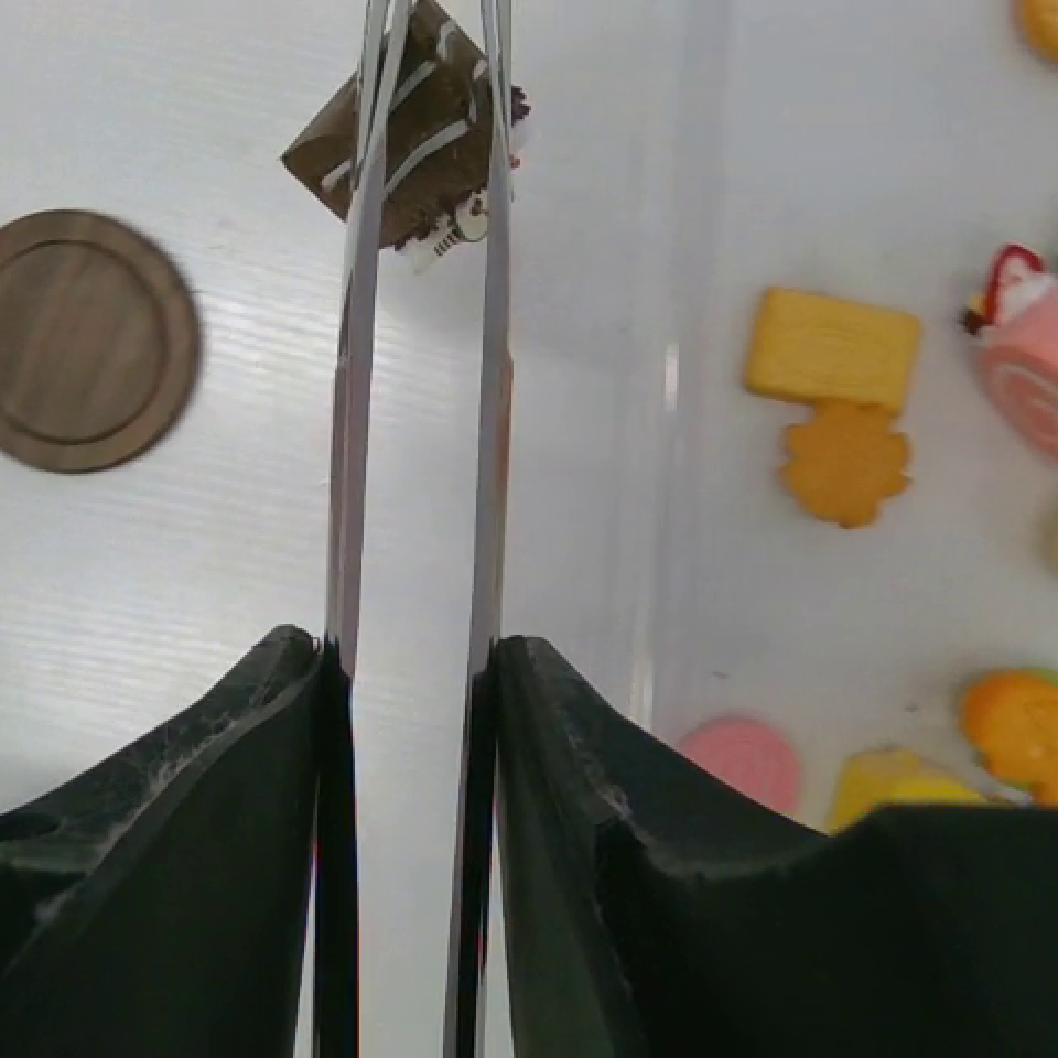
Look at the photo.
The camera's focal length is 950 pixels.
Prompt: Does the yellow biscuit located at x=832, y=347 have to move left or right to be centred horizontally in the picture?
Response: Left

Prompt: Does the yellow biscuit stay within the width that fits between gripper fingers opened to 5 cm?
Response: Yes

